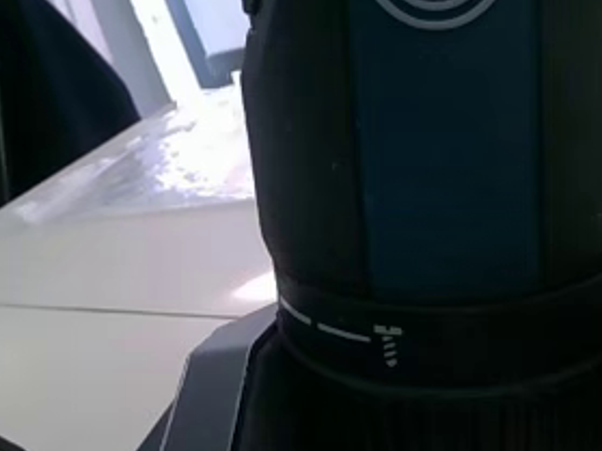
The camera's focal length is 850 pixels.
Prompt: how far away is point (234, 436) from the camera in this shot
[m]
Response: about 0.072m

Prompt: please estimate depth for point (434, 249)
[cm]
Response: about 7.1cm

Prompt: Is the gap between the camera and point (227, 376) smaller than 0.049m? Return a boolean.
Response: false

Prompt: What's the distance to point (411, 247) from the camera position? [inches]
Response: about 2.8in

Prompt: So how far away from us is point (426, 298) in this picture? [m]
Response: about 0.072m

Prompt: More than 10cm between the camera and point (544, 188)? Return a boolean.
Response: false

